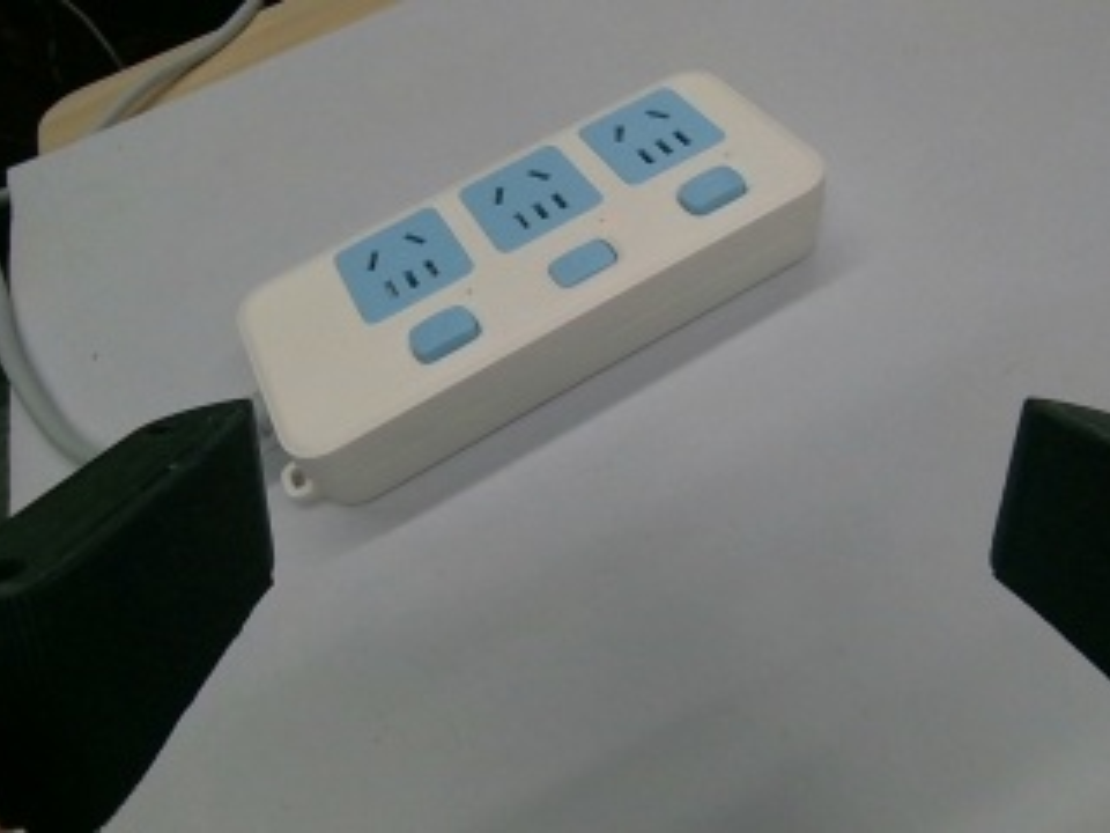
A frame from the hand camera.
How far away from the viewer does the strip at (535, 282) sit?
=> 20.2 centimetres
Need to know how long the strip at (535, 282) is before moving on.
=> 16.3 centimetres
